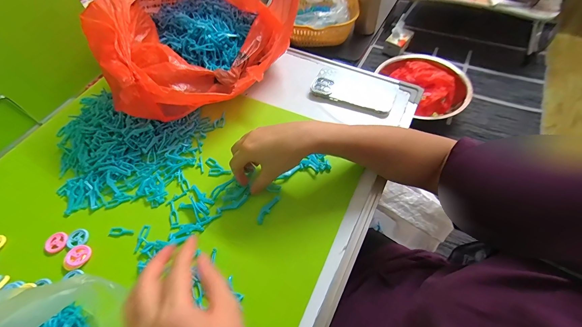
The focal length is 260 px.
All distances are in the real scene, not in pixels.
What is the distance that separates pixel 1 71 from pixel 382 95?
81.4 cm

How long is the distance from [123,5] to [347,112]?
0.418 meters

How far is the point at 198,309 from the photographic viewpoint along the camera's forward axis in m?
0.202

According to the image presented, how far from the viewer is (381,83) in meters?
0.526

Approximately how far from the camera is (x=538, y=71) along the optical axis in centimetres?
105.6

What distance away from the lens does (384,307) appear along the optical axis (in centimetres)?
32.8

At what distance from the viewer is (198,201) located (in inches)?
15.53

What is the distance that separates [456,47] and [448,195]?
1.262m

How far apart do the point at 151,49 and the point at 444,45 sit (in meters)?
1.421

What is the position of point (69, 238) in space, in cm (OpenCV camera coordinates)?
(-32.7, 11.1, 37.9)

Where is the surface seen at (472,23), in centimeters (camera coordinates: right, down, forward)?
(85.4, -65.6, 120.4)

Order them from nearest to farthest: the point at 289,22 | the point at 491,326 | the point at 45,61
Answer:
the point at 491,326 < the point at 289,22 < the point at 45,61

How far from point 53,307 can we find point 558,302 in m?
0.467

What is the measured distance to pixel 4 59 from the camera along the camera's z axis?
1.821 ft

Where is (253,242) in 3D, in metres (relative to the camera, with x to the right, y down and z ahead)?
(-0.054, 0.115, 0.371)

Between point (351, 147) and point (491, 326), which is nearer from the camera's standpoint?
point (491, 326)

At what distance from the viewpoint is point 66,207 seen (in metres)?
0.403

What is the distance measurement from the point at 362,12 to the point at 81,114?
2.322ft

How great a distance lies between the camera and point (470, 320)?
224 millimetres

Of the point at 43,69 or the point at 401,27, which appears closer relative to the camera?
the point at 43,69

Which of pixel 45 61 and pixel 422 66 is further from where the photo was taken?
pixel 422 66

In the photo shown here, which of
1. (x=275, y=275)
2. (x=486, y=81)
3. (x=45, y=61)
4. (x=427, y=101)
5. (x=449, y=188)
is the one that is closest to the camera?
(x=275, y=275)

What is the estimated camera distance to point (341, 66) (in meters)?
0.558
